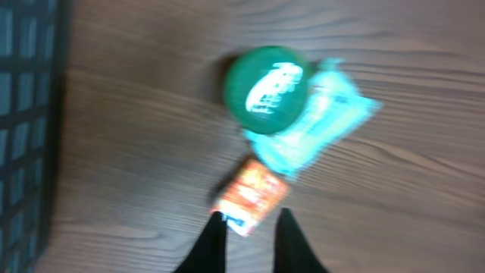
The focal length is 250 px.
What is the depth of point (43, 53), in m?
0.18
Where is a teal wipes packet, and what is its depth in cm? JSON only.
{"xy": [337, 111], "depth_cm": 24.5}
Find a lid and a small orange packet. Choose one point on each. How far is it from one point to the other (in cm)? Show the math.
Lid: pixel (270, 73), depth ≈ 17.4 cm
Small orange packet: pixel (256, 189), depth ≈ 25.5 cm
Gap across the image ≈ 10.0 cm
Depth gap = 25.5 - 17.4 = 8.1 cm
Total distance = √(gap across the image² + depth gap²) = √(10.0² + 8.1²) = 12.9 cm
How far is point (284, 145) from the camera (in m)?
0.25
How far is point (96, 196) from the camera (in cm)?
26.8
